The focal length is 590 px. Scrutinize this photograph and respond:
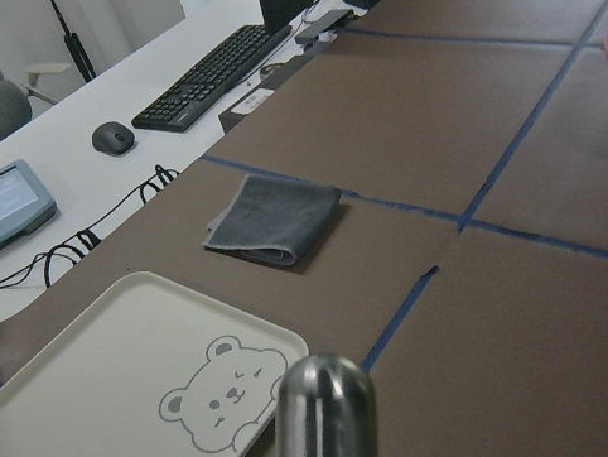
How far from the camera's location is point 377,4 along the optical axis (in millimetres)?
1122

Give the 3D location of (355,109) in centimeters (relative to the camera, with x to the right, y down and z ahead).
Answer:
(7.3, -17.2, 85.0)

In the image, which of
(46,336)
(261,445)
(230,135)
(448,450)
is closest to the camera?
(448,450)

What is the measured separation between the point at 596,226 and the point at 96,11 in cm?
235.3

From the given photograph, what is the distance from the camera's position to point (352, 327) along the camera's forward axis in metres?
0.549

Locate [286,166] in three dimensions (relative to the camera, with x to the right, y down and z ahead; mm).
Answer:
(-23, -82, 776)

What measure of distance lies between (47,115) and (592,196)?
117.4 cm

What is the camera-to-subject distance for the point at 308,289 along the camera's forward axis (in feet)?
1.963

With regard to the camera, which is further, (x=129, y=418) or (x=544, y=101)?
(x=544, y=101)

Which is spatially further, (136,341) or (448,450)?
(136,341)

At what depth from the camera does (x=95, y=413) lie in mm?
538

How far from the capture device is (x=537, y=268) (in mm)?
554

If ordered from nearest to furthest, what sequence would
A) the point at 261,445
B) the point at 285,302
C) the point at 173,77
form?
the point at 261,445
the point at 285,302
the point at 173,77

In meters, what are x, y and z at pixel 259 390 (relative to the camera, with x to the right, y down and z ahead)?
(-0.040, 0.143, 0.516)

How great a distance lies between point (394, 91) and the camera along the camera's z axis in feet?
2.827

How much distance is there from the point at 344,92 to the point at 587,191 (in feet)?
1.301

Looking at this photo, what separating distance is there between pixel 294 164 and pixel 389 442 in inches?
16.28

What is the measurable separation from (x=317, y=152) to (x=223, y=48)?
690 mm

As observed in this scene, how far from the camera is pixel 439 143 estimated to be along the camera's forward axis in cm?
73.9

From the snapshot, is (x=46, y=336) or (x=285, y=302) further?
(x=46, y=336)

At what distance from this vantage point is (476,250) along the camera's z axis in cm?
58.8

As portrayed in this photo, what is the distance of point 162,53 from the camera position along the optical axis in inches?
57.90

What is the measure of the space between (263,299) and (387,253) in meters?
0.138
